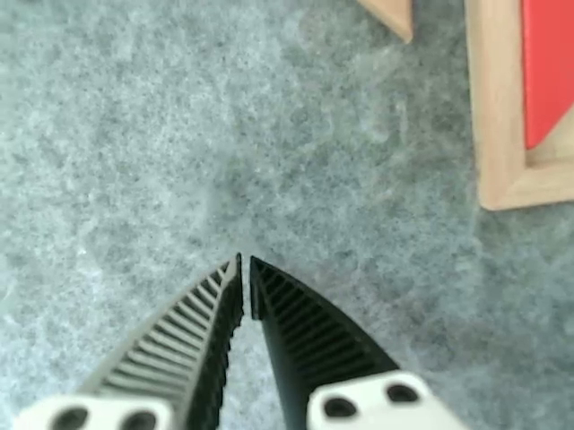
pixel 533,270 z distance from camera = 126 mm
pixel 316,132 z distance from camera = 121 mm
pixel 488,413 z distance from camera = 142 mm
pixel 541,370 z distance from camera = 136 mm
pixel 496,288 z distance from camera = 129 mm
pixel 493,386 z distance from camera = 138 mm
